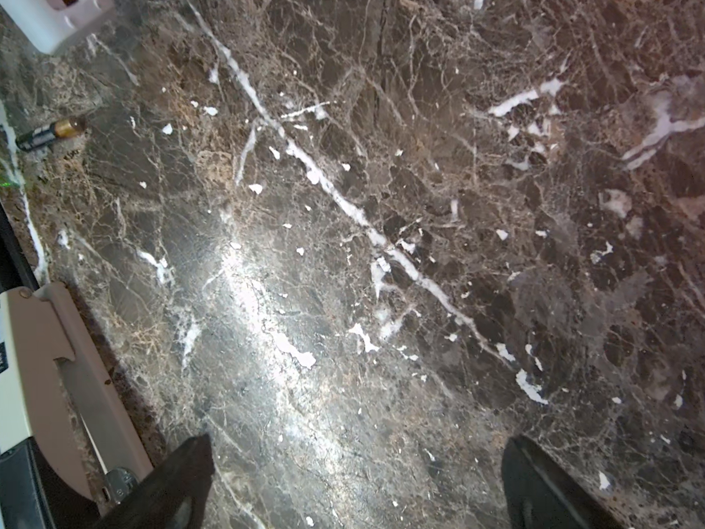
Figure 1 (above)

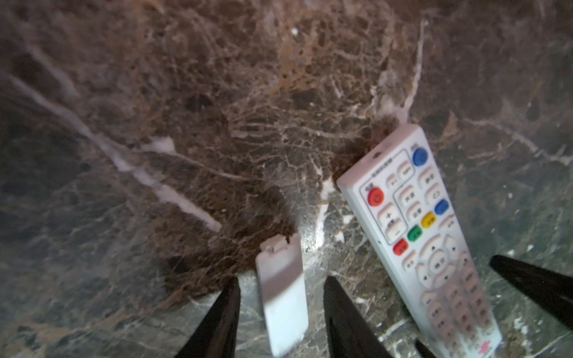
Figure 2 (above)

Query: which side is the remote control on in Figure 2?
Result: right
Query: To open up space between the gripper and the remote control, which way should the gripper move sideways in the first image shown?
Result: right
